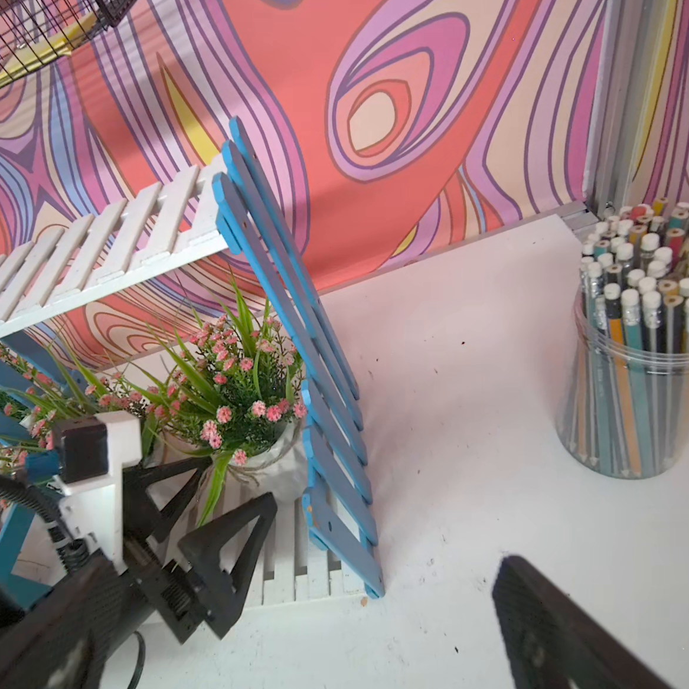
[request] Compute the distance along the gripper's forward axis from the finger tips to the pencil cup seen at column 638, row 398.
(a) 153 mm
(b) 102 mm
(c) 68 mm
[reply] (a)
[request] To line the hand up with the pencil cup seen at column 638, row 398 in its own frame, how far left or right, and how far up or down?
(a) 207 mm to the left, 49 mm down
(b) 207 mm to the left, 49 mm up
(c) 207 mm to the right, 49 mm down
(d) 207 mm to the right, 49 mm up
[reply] (c)
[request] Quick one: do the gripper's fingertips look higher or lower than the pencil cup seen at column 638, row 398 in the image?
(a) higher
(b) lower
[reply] (b)
